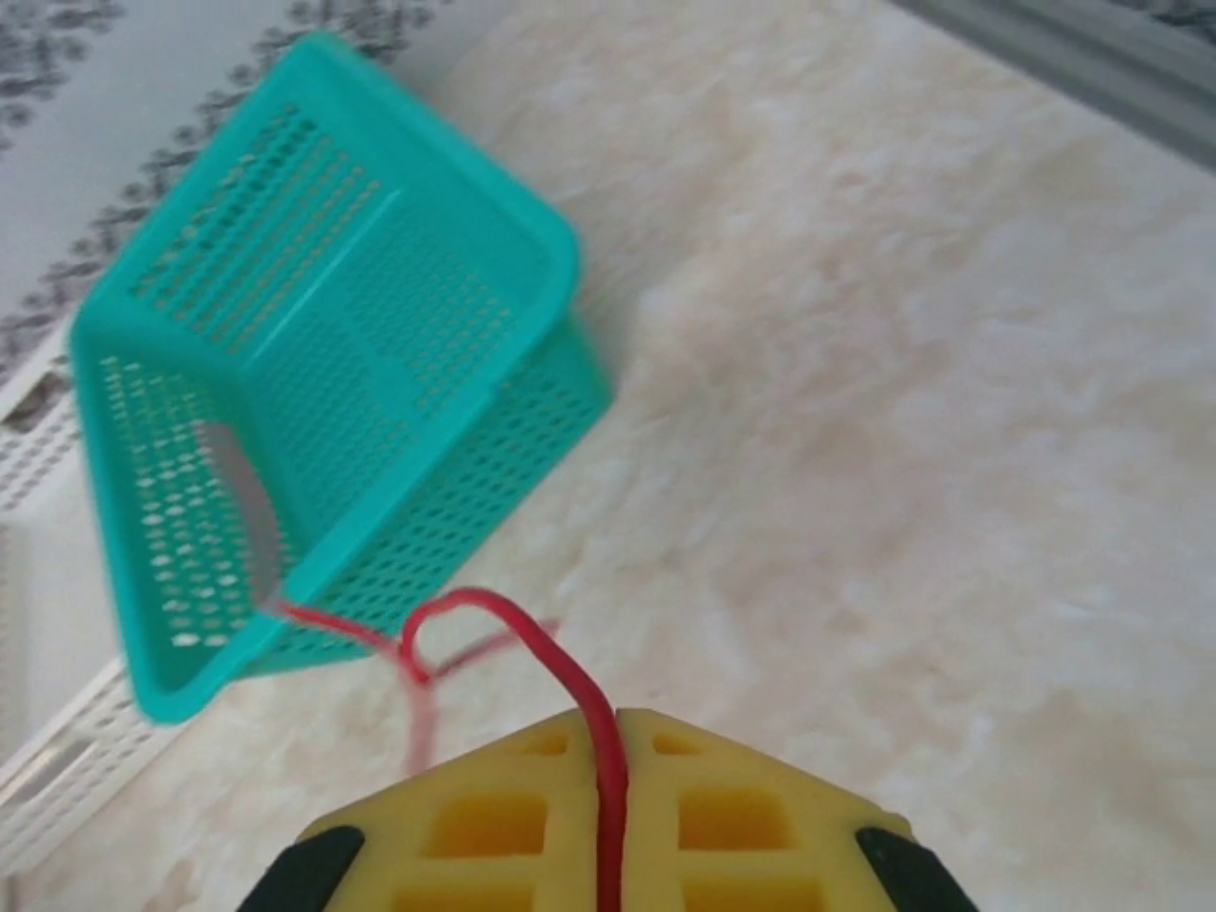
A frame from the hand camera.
1. In camera depth, does carrying the grey strip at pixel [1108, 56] to the teal basket at pixel [344, 293] take it farther from the lens or closer to the lens?
farther
2. Along the horizontal axis of the image, is the teal basket at pixel [344, 293] left or right of the grey strip?
left
3. On screen, relative to the grey strip, is the teal basket at pixel [344, 293] up or down?
down
4. Is the teal basket at pixel [344, 293] less than 22 inches wide?
yes
